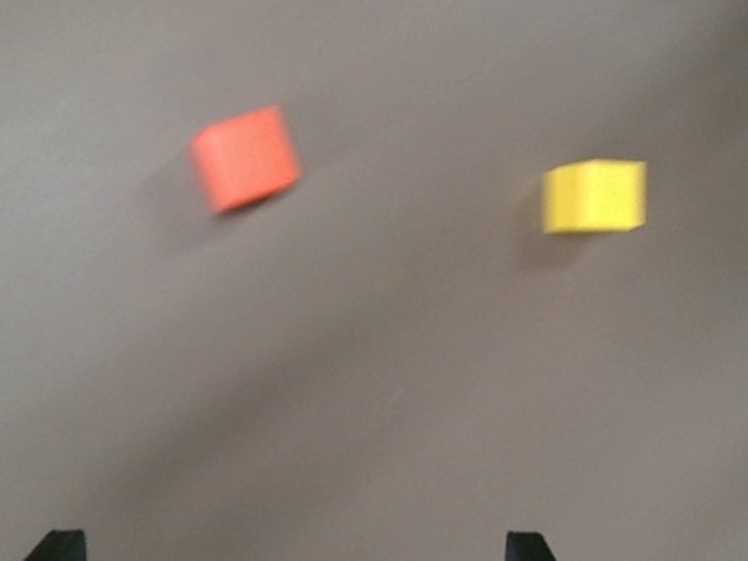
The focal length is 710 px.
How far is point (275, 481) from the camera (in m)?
0.505
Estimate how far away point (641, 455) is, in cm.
60.5
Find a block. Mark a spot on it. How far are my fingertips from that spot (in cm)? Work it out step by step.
Where the fingertips would meet: at (299, 546), depth ≈ 16.4 cm
Block: at (242, 156), depth ≈ 44.7 cm
Forward = object depth - fingertip depth = 44.7 - 16.4 = 28.3 cm
Right of the fingertips ≈ -5.4 cm
Down from the fingertips ≈ -13.9 cm
Total distance = √(forward² + right² + down²) = √(28.3² + (-5.4)² + (-13.9)²) = 32.0 cm
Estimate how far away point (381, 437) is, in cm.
53.0
